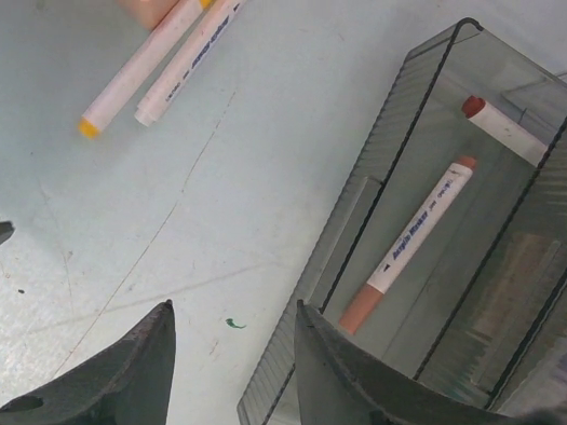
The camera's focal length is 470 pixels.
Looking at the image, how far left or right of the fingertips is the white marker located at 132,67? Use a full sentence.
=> The lateral shift required before the jaws line up with the white marker located at 132,67 is 2.2 inches left.
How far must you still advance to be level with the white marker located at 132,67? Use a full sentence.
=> Measured along the approach axis, the fingertips are short of the white marker located at 132,67 by 6.1 inches.
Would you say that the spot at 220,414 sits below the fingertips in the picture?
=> Yes.
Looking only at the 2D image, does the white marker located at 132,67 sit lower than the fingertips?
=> No.
